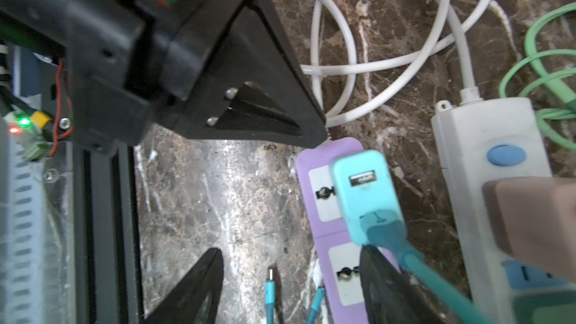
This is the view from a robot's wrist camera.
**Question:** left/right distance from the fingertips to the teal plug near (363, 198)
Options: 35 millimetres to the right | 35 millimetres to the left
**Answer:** 35 millimetres to the right

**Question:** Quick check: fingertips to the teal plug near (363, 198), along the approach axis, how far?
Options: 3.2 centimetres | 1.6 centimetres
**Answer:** 1.6 centimetres

